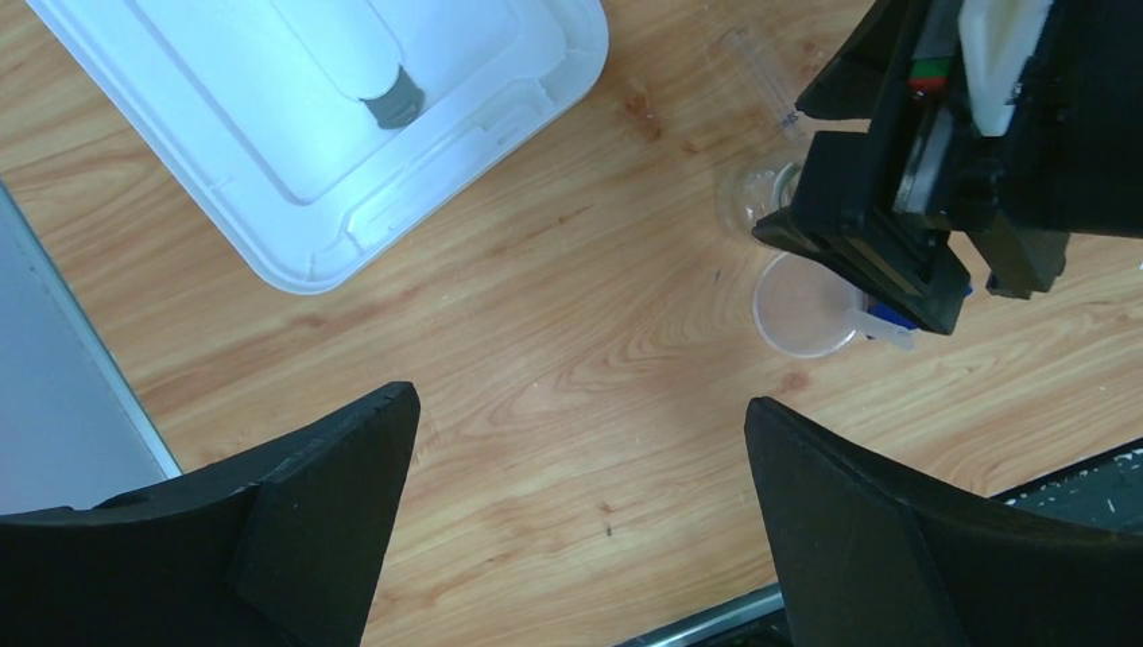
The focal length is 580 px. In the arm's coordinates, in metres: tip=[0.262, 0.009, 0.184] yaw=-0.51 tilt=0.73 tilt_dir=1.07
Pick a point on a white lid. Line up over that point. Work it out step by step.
White lid: pixel (236, 77)
Spot straight below the gripper: (585, 317)
Offset right in the picture ≈ -0.180 m
Offset up in the picture ≈ 0.121 m
Picture right, in the arm's axes = (cos(yaw), sin(yaw)) = (cos(-0.51), sin(-0.51)) = (0.873, -0.488)
Picture up, in the arm's axes = (-sin(yaw), cos(yaw)) = (0.488, 0.873)
Move = offset right × picture right + offset up × picture up = -0.180 × (0.873, -0.488) + 0.121 × (0.488, 0.873) = (-0.098, 0.193) m
New position = tip + move = (0.262, 0.009) + (-0.098, 0.193) = (0.164, 0.202) m
Distance to move = √((-0.098)² + 0.193²) = 0.216 m
Lined up before moving (within 0.02 m)? 0.216 ≥ 0.02, so no
